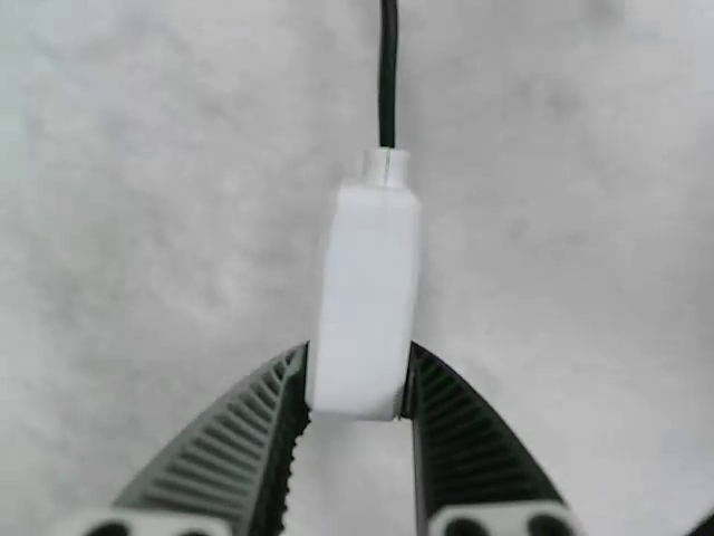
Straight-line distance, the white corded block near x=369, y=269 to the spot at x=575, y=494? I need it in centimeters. 11.4
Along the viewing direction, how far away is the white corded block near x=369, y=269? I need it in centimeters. 10.6
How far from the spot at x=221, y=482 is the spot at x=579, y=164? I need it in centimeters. 10.8
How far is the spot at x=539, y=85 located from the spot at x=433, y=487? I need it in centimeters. 9.3
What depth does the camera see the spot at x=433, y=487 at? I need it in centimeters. 8.0
